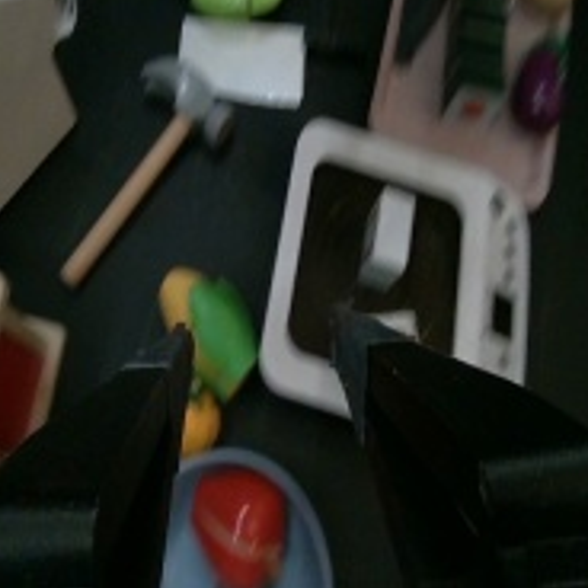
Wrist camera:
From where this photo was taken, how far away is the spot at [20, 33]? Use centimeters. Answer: The camera is 28.7 centimeters from the spot at [20, 33].
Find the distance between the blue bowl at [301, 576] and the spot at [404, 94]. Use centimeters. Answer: Straight line: 27.0 centimeters.
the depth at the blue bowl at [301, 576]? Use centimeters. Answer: Its depth is about 30.6 centimeters.
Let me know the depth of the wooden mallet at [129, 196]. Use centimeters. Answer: Maybe 34.0 centimeters.
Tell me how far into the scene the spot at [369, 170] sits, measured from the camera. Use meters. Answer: 0.359 meters.
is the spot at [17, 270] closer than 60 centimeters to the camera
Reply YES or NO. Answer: YES.
